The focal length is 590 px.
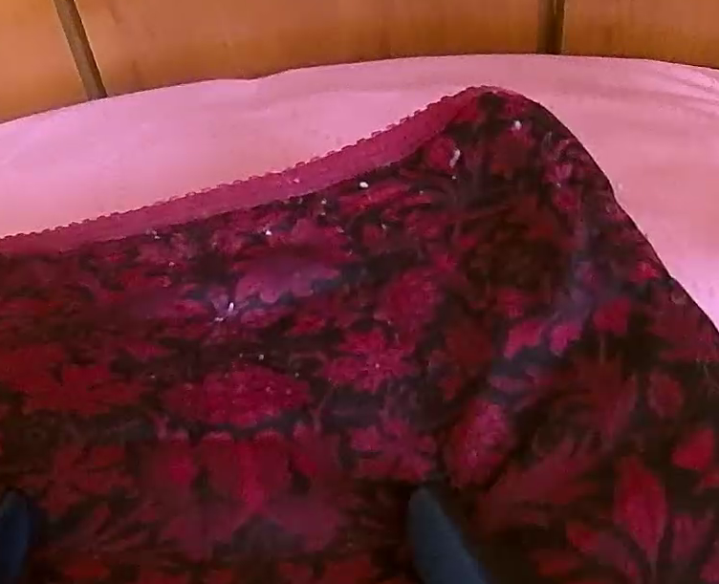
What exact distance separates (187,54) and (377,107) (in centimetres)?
17.2

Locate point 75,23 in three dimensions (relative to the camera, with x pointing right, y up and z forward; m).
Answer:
(-0.201, 0.210, 0.375)

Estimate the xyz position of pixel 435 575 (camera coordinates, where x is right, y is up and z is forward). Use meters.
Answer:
(0.016, -0.049, 0.096)

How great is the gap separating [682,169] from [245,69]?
0.316m

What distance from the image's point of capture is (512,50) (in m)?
0.445

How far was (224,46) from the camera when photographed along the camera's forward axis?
1.352 feet

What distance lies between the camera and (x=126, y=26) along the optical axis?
386 mm

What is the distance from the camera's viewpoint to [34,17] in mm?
363

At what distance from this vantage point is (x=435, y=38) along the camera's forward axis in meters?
0.433

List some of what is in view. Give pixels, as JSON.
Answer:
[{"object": "dark red flowered garment", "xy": [217, 432]}]

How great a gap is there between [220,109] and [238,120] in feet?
0.083

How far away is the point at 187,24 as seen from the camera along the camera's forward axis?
0.395 metres

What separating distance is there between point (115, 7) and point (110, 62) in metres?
0.047

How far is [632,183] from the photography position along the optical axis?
11.01 inches

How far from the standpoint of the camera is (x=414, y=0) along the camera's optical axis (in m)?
0.409
